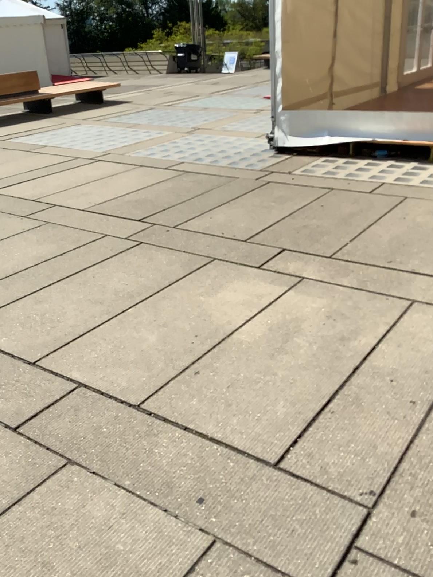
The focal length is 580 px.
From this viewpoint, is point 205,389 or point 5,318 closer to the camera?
point 205,389

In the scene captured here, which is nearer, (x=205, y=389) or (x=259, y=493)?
(x=259, y=493)

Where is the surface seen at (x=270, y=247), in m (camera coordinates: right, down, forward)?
(0.42, -0.32, 4.49)

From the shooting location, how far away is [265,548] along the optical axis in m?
1.95

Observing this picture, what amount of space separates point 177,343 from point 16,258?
1900 millimetres

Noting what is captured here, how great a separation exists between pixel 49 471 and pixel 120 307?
4.81 feet

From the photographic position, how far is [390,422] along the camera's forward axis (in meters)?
2.51

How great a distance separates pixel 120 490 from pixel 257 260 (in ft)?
7.65

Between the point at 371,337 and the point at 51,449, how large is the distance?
1.75m

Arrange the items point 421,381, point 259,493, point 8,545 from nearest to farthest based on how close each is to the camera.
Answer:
1. point 8,545
2. point 259,493
3. point 421,381

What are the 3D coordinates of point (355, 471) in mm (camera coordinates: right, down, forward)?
(536, 706, 2246)

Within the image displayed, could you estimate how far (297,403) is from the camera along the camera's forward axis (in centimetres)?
267

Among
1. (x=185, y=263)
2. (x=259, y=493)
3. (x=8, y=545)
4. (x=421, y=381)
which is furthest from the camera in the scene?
(x=185, y=263)

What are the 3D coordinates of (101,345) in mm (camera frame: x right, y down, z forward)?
(-647, 322, 3263)

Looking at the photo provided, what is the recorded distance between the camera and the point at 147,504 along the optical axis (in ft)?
7.09

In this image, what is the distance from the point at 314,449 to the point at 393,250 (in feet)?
7.85

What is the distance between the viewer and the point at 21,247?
186 inches

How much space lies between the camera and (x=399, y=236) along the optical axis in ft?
15.1

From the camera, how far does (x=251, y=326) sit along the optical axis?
3368mm

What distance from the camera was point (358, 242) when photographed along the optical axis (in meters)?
4.55

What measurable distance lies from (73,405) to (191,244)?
2145 millimetres

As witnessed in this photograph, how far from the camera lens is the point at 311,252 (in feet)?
14.3
